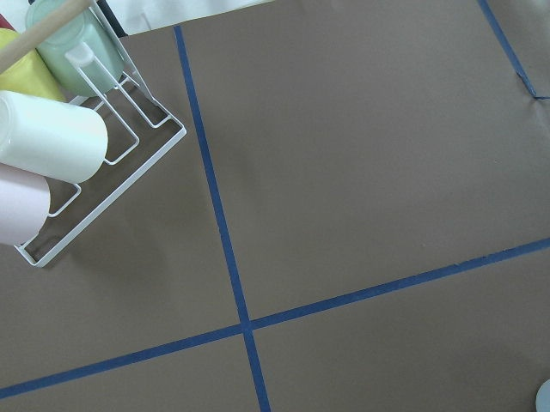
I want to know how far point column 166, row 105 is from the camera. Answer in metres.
roughly 0.497 m
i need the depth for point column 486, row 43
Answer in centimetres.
roughly 50.7 cm
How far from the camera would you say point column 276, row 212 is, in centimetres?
roughly 45.2 cm
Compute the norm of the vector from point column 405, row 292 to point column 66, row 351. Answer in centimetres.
roughly 36.1 cm
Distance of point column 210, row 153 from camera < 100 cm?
yes
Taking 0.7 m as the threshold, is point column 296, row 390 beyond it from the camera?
no
